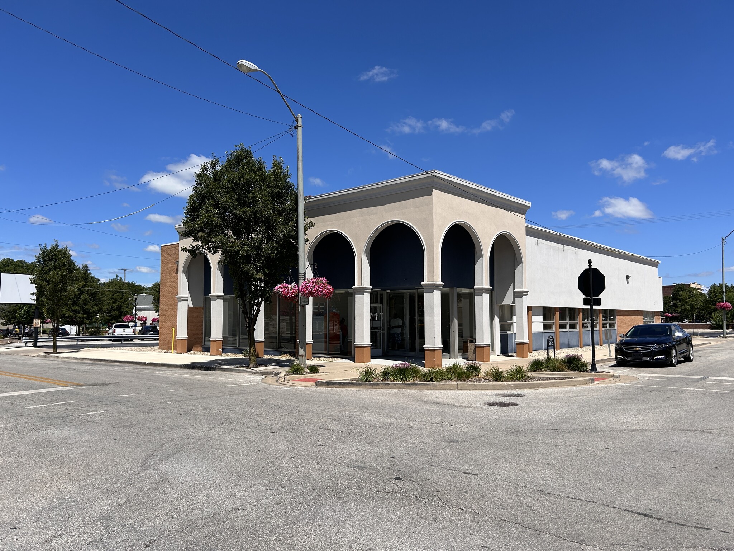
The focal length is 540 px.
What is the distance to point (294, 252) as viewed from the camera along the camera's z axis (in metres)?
20.2

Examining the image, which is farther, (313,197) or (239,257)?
(313,197)

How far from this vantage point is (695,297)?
62250 mm

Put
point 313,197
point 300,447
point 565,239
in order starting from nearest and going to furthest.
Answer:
1. point 300,447
2. point 313,197
3. point 565,239

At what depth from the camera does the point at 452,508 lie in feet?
15.4

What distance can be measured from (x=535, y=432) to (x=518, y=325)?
1547 centimetres

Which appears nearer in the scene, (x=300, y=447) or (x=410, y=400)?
(x=300, y=447)

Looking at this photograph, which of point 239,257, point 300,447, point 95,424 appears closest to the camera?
point 300,447

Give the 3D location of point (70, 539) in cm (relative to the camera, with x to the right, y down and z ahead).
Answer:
(-227, 203, 412)

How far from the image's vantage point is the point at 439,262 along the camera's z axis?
62.1 ft

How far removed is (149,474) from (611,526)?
459 cm

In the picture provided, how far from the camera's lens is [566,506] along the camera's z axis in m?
4.76

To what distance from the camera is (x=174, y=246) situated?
30.0m

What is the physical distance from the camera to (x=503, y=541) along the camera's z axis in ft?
13.1

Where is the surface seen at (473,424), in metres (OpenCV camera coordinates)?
(1.71, 2.39, 8.61)

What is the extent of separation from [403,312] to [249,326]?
6.73 meters

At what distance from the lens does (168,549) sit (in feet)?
12.9

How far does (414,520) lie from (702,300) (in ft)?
226

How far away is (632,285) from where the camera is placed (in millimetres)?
36781

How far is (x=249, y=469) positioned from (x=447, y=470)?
219cm

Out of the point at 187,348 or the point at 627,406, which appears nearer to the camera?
the point at 627,406

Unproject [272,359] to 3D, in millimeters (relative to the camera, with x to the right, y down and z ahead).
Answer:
(-4138, 3682, 23531)

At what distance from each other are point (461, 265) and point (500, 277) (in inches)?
139
